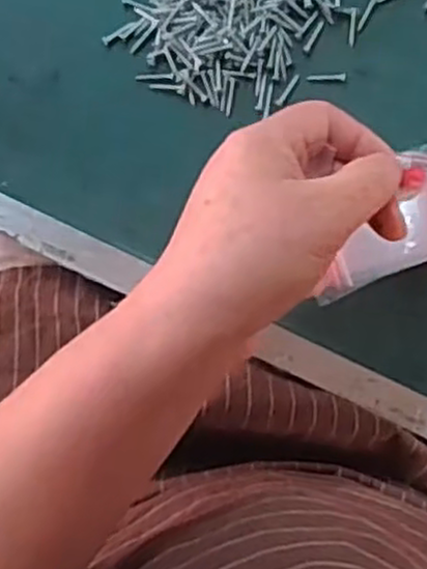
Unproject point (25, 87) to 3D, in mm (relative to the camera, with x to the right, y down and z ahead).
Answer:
(-103, -108, 418)

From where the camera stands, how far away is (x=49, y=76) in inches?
16.44

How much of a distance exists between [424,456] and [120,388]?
0.202 metres

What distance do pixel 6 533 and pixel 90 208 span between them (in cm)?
18.5

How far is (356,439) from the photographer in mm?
411

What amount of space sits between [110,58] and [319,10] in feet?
0.386

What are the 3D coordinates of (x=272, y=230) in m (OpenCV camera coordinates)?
(0.021, -0.020, 0.280)

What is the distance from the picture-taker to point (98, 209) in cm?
41.5

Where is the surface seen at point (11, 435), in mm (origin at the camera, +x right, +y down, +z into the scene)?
(-72, 53, 284)

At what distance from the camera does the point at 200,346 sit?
0.924 feet

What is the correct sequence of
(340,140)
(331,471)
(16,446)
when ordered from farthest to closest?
(331,471) > (340,140) > (16,446)

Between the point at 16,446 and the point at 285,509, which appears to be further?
the point at 285,509

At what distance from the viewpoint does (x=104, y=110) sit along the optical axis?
416mm

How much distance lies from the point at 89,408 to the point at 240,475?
0.439 feet

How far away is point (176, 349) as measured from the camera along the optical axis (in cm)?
28.0

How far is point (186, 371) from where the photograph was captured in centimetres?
28.4

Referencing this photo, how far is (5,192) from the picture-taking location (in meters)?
0.425

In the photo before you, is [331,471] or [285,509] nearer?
[285,509]

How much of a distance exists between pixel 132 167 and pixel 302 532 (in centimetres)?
20.2

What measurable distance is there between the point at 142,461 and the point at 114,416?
3.4cm

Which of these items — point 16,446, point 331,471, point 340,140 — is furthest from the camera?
point 331,471

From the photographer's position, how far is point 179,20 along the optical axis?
40.8 cm

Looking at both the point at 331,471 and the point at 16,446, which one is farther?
the point at 331,471
